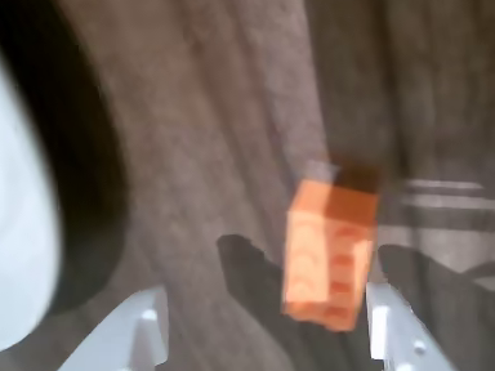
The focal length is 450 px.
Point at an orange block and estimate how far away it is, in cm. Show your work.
Location: (330, 223)
Edge pixels: (286, 247), (369, 264)
Apparent size = √((369 - 286)² + (264 - 247)²) = 85 px
Physical size ≈ 1.9 cm
Distance = focal length · physical size / apparent size = 450 · 1.9 / 85 = 10.1 cm
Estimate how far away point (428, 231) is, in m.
0.104
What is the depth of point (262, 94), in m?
0.098
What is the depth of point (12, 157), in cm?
10.1
